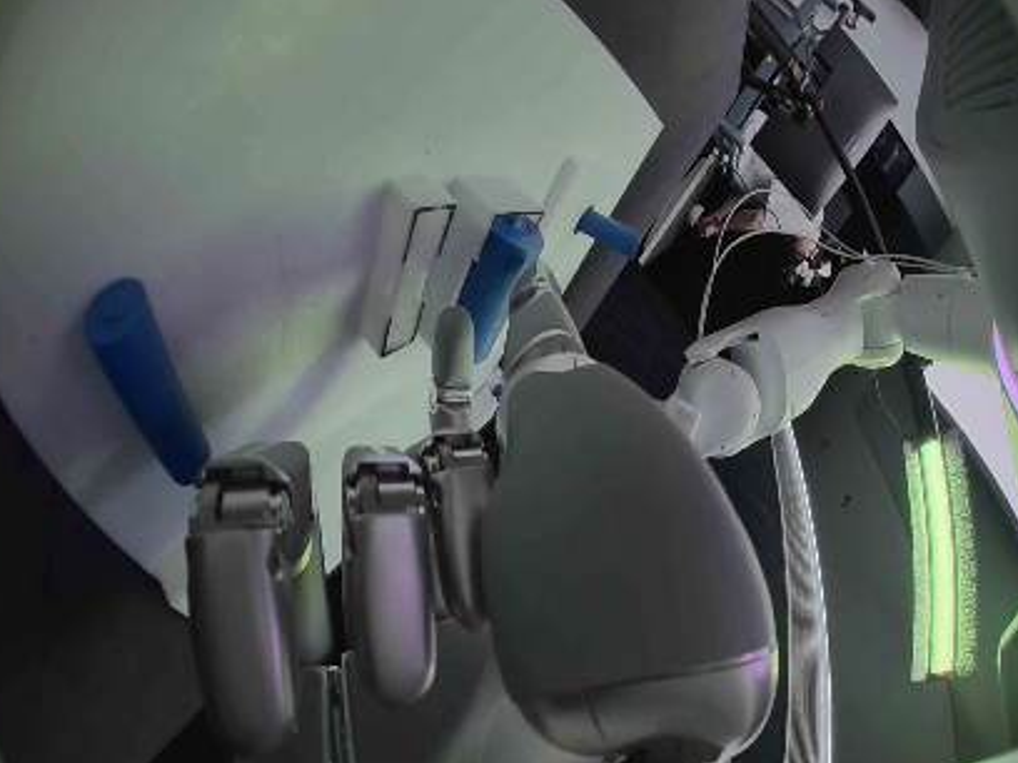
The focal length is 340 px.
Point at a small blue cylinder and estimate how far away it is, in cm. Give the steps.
Pixel: (515, 240)
Edge pixels: (468, 272), (510, 294)
Apparent size = √((510 − 468)² + (294 − 272)²) = 47 px
Real size ≈ 1.8 cm
Depth = focal length × real size / apparent size = 340 × 1.8 / 47 = 13.0 cm
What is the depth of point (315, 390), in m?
0.122
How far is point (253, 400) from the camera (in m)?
0.094
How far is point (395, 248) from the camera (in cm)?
9.8
